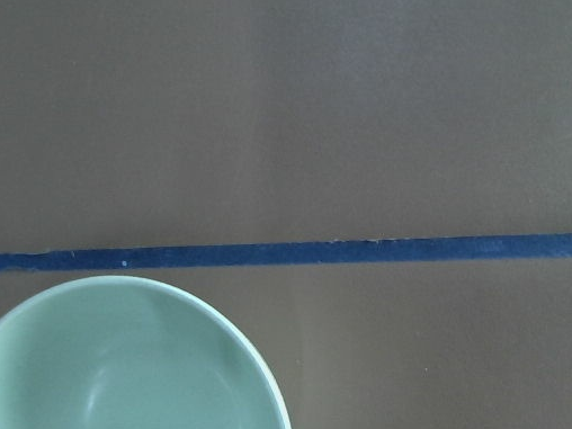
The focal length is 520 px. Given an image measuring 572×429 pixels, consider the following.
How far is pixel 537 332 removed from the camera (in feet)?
0.70

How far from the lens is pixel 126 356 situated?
228mm

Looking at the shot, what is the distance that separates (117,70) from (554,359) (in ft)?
0.79

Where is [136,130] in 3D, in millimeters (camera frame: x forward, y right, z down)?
(259, -73, -41)

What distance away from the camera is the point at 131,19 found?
0.27m

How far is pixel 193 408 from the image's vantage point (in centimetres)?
22.5

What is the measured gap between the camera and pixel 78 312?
208 mm

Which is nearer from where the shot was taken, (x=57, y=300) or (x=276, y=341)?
(x=57, y=300)

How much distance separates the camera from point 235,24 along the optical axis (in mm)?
257

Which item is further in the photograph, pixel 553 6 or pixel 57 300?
pixel 553 6

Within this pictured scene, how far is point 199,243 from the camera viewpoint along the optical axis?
24.5 centimetres

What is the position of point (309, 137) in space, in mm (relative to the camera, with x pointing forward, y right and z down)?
(242, 11, -36)

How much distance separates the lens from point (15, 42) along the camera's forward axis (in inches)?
10.95

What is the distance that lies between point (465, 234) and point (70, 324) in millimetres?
169

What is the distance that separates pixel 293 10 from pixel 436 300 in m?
0.15

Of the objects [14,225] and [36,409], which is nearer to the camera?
[36,409]

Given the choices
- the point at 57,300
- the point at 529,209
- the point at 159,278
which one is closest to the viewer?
the point at 57,300

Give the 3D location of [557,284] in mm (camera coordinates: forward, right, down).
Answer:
(214, 114, 29)

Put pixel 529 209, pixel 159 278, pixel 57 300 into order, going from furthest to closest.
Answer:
pixel 159 278 → pixel 529 209 → pixel 57 300

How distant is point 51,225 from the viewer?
26.0cm

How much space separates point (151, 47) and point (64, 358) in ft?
0.50

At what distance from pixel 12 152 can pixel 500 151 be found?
0.24 meters

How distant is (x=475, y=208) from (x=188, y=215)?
13.1cm
